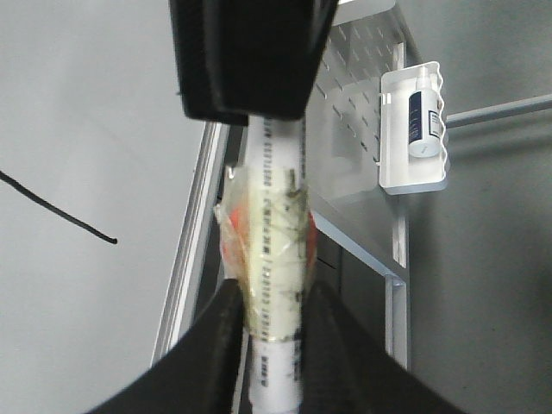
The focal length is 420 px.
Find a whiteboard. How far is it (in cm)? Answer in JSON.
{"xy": [98, 137], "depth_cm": 34.1}
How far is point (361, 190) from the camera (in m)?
0.517
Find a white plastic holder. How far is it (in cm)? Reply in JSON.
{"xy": [405, 174], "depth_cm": 57.9}
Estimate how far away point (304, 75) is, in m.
0.104
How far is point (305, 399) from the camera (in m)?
0.098
